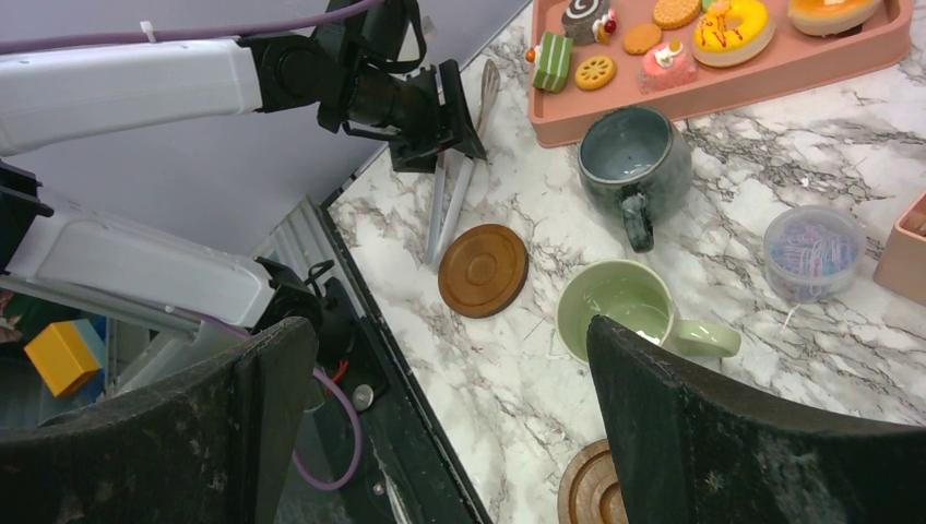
Should the camera pan left to bring the grey-blue mug to the centre of the shot?
no
If the image were rotated by two quarter turns, would the donut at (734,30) sit on the right or left?
left
